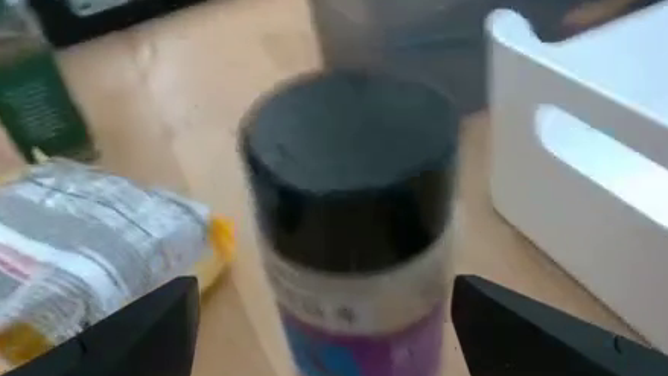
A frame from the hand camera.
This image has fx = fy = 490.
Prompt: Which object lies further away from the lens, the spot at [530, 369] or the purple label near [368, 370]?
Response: The purple label near [368, 370], I'd say.

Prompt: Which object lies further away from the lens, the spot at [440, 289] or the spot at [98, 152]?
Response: The spot at [98, 152], I'd say.

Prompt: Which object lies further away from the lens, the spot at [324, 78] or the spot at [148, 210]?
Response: The spot at [148, 210], I'd say.

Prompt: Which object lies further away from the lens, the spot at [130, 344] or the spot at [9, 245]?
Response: The spot at [9, 245], I'd say.

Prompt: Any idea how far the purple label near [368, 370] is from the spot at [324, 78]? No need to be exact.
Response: About 7 cm, straight-line.

